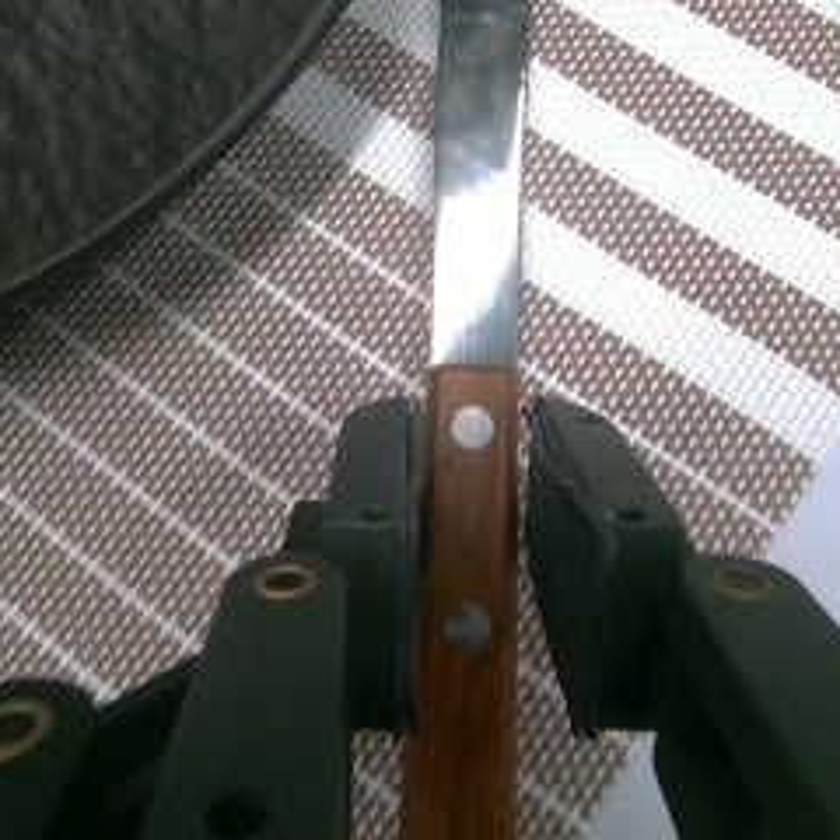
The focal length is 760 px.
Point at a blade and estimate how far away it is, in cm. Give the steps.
Location: (488, 323)
Opposite edges: (435, 181), (519, 184)
Apparent span = sqrt((519 - 435)^2 + (184 - 181)^2) = 84 px
Actual span: about 1.2 cm
Distance from the camera = focal length * actual span / apparent span = 760 * 1.2 / 84 = 10.9 cm
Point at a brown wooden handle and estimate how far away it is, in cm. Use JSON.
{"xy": [460, 743], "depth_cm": 8.8}
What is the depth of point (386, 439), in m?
0.091
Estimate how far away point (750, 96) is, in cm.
12.6
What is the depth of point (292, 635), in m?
0.063
